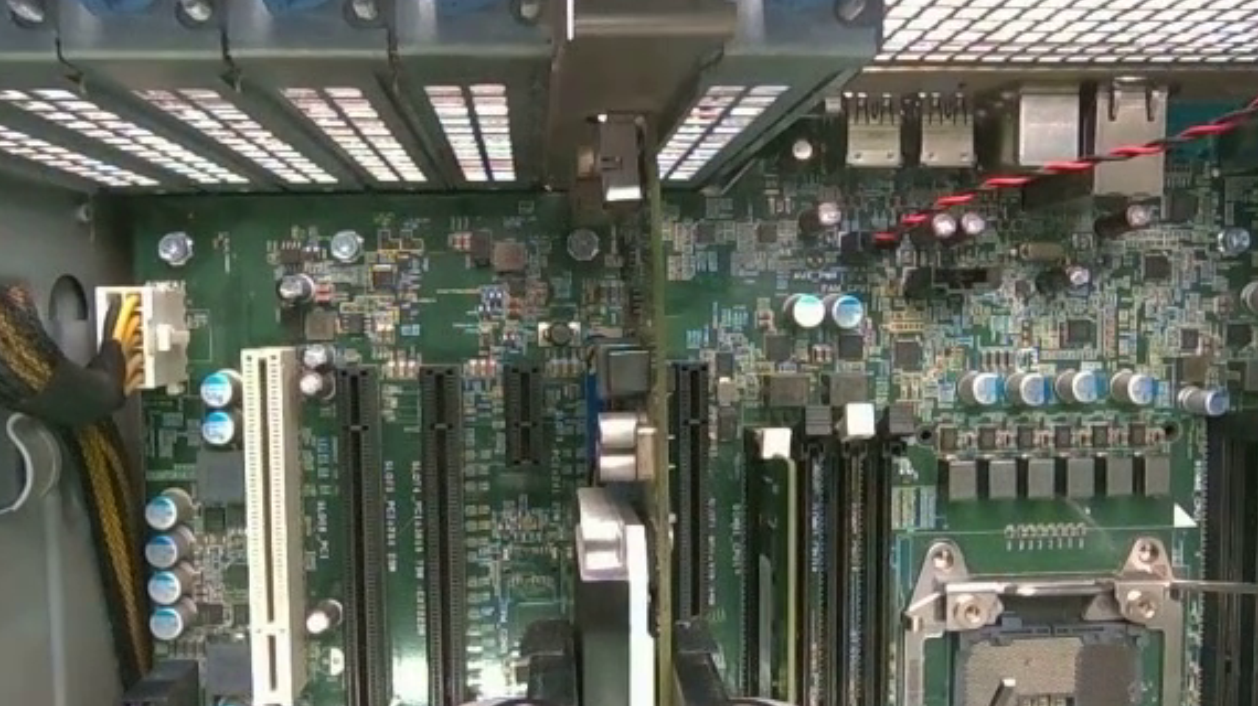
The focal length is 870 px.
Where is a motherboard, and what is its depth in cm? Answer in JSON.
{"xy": [941, 437], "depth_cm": 22.4}
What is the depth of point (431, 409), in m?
0.217
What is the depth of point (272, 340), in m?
0.215
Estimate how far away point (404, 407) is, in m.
0.218
